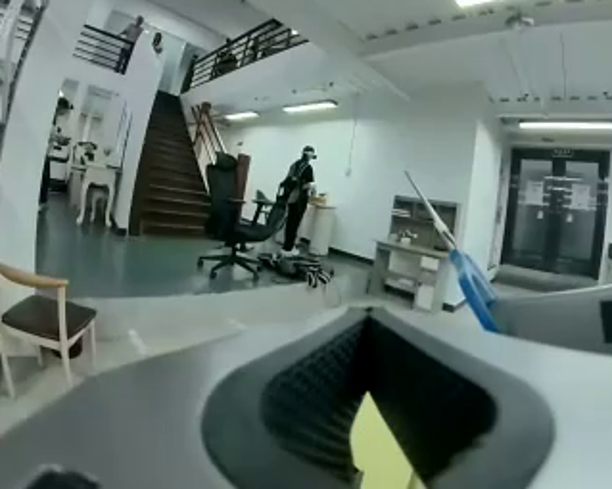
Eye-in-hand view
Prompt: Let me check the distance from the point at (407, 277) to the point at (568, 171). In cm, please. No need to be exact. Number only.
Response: 367

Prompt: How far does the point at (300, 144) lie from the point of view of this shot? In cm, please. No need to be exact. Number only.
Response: 482

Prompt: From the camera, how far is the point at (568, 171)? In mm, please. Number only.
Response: 3630

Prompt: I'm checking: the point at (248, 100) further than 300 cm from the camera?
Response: Yes.

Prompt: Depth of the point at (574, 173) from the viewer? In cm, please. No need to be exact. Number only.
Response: 356

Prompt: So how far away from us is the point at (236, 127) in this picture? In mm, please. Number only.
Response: 5995

